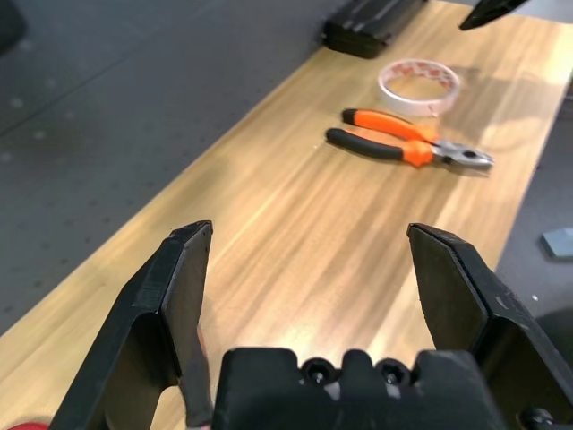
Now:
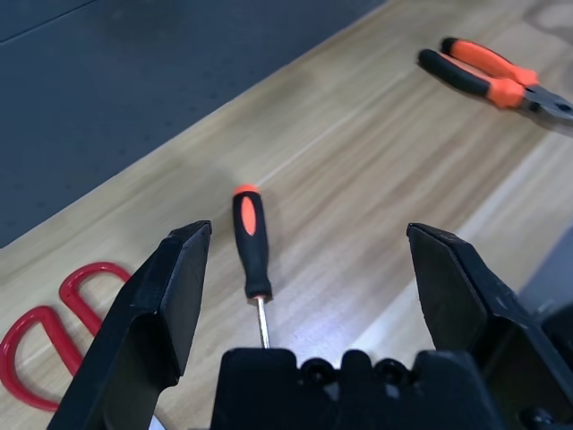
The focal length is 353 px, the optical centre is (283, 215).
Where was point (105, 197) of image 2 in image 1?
[21, 338]
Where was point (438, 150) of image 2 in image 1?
[360, 222]
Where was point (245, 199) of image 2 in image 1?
hidden
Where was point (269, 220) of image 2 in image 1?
[204, 331]
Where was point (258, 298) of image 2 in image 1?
[202, 428]
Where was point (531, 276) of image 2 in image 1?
hidden
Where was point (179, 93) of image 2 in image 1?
[91, 210]
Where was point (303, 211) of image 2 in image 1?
[238, 314]
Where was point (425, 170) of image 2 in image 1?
[352, 245]
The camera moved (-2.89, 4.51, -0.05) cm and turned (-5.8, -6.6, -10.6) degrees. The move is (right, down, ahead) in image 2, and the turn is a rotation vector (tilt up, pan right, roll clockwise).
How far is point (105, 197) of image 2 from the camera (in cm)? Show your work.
Match in image 1: (21, 338)
Lens distortion: small
With the camera's turn undone = (21, 338) rotated by (5.8, 6.6, 10.6) degrees = (71, 250)
Disparity in y = 250 - 197 = 53 px
Pixels from centre = 250 - 215 = 35 px
Depth = (focal length * move down - pixels from centre * move ahead) / disparity = (353 * 4.51 - 35 * (-0.05)) / 53 = (1592.03 - (-1.75)) / 53 = 1593.78 / 53 = 30.1 cm
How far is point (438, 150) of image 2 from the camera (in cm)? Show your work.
Match in image 1: (360, 222)
Lens distortion: small
With the camera's turn undone = (360, 222) rotated by (5.8, 6.6, 10.6) degrees = (404, 204)
Disparity in y = 204 - 150 = 54 px
Pixels from centre = 204 - 215 = -11 px
Depth = (focal length * move down - pixels from centre * move ahead) / disparity = (353 * 4.51 - (-11) * (-0.05)) / 54 = (1592.03 - 0.55) / 54 = 1591.48 / 54 = 29.5 cm
